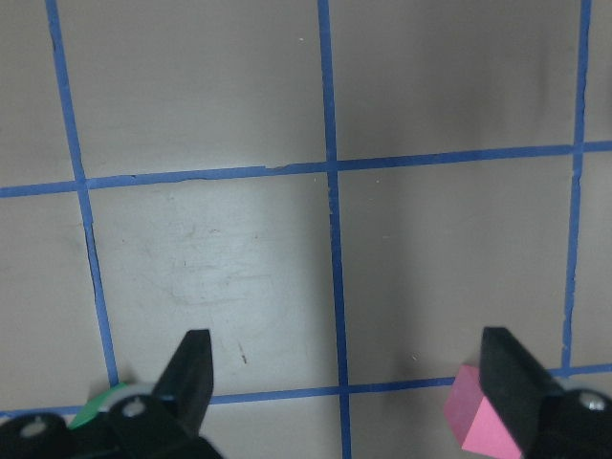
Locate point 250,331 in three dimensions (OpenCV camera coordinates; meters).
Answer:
(-0.066, 0.106, 0.460)

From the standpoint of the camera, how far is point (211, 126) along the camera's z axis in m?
0.42

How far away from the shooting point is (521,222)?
44.5cm

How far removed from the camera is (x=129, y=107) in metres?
0.41

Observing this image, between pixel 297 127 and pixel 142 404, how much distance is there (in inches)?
13.62

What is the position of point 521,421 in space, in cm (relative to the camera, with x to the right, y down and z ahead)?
(5.4, 5.0, 11.5)

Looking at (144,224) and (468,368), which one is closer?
(144,224)

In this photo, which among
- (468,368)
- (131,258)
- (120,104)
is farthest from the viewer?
(468,368)

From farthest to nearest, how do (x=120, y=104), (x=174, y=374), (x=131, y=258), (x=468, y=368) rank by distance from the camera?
(x=468, y=368) → (x=131, y=258) → (x=120, y=104) → (x=174, y=374)

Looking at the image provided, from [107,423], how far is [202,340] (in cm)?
4.1

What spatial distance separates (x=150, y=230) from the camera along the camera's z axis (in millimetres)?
434

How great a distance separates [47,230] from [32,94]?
0.13 m

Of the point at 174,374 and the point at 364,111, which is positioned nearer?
the point at 174,374

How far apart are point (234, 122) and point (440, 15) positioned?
0.688 feet

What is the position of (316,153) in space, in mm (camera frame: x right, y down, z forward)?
(2, -70, 424)

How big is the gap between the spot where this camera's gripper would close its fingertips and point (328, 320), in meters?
0.31

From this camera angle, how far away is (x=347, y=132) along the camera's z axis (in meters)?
0.42

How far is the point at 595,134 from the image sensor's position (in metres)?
0.43

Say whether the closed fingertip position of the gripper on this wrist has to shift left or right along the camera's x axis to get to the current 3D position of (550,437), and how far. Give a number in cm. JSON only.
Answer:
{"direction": "right", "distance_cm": 3.2}

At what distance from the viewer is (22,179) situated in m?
0.42

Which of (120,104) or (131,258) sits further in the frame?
(131,258)

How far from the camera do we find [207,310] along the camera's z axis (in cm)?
45.3

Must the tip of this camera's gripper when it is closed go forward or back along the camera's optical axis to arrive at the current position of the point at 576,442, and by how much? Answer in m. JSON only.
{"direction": "back", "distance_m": 0.079}

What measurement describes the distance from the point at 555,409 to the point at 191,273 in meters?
0.39

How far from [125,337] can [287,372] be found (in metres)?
0.17

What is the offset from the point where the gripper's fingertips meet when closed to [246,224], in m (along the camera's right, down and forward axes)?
(-0.077, -0.042, 0.277)

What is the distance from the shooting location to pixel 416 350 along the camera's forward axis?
1.543 ft
